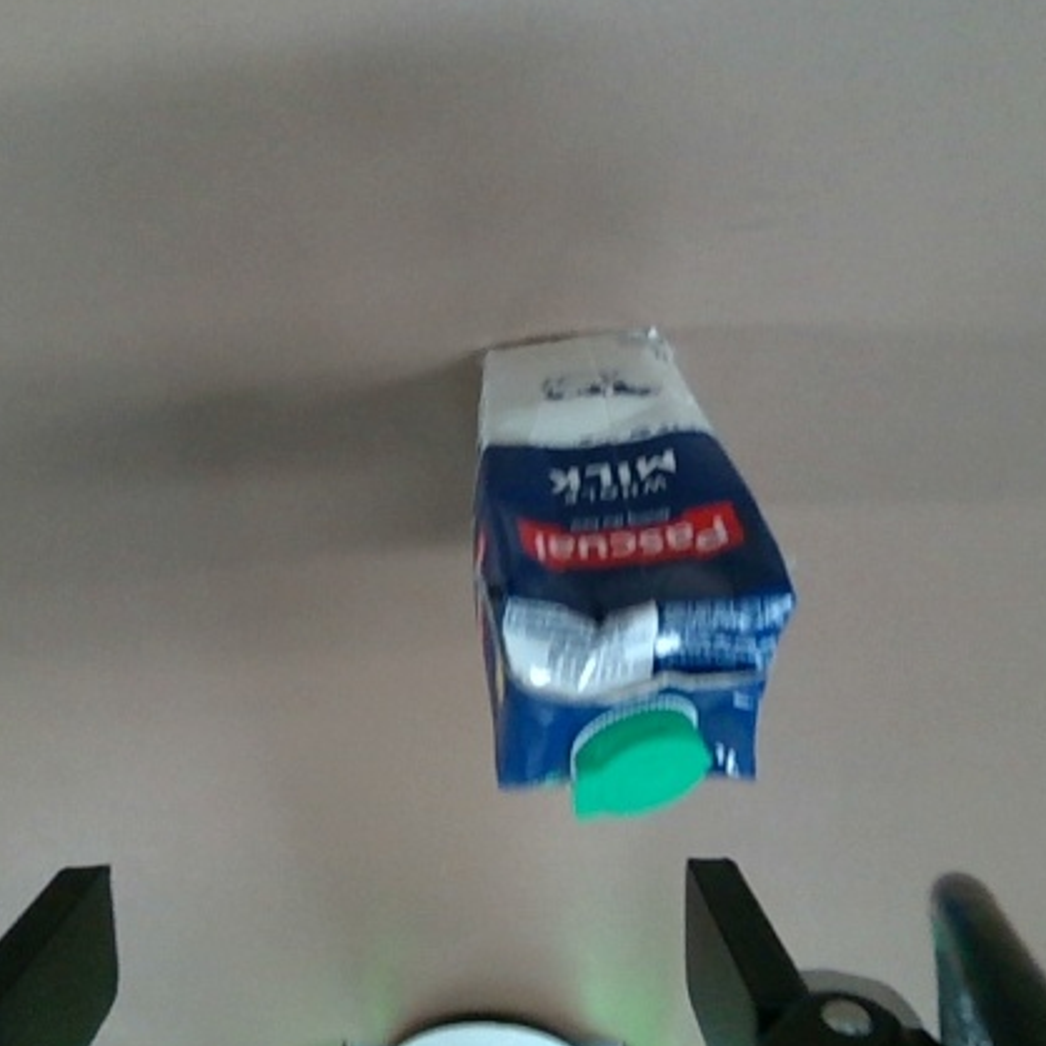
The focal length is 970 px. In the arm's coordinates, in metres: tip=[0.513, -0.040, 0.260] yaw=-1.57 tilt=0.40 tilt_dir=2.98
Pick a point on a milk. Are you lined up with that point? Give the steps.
Milk: pixel (621, 609)
Where the gripper would land: (473, 348)
Error right in the image ≈ 0.043 m
Error up in the image ≈ 0.007 m, ignoring height (the point only appears below the landing spot because of the viewpoint)
Image right, in the arm's axes = (cos(yaw), sin(yaw)) = (cos(-1.57), sin(-1.57)) = (0.001, -1.000)
Image up, in the arm's axes = (-sin(yaw), cos(yaw)) = (1.000, 0.001)
Move = error right × image right + error up × image up = 0.043 × (0.001, -1.000) + 0.007 × (1.000, 0.001) = (0.007, -0.043) m
New position = tip + move = (0.513, -0.040) + (0.007, -0.043) = (0.520, -0.083) m
Distance to move = √(0.007² + (-0.043)²) = 0.044 m
Lined up (within 0.02 m)? 0.044 ≥ 0.02, so no
